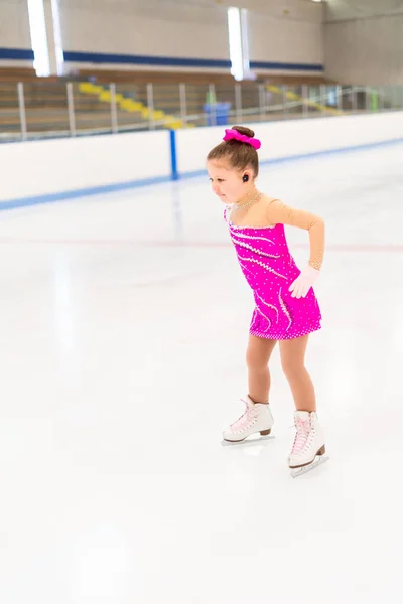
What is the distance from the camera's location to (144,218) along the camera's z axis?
13.0 m

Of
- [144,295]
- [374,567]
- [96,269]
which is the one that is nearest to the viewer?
[374,567]

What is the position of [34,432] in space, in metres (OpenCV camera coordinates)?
(-0.46, 0.36, 4.17)

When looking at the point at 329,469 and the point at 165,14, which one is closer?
the point at 329,469

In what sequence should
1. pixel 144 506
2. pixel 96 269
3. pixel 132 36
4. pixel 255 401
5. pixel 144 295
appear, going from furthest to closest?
pixel 132 36 → pixel 96 269 → pixel 144 295 → pixel 255 401 → pixel 144 506

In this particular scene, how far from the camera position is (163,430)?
410 cm

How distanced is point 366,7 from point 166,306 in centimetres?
3776

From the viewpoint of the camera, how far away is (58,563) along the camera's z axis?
9.37ft

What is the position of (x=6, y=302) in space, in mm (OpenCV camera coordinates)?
(-944, 2, 7311)

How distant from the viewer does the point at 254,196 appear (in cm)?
340

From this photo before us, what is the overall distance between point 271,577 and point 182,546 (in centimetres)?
28

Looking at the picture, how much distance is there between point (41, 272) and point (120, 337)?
2800 millimetres

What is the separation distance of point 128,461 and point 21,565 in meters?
0.90

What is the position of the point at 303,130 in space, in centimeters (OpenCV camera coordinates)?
(173, -290, 2552)

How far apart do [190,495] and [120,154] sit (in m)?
14.9

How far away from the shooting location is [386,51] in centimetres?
4330

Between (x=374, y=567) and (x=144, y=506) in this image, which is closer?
(x=374, y=567)

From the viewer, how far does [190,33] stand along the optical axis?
36.2 metres

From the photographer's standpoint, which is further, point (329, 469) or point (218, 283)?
point (218, 283)

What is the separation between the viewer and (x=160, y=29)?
3470 cm

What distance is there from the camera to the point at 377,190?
1582 centimetres

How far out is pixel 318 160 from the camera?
24140 millimetres

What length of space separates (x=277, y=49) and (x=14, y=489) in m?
38.9
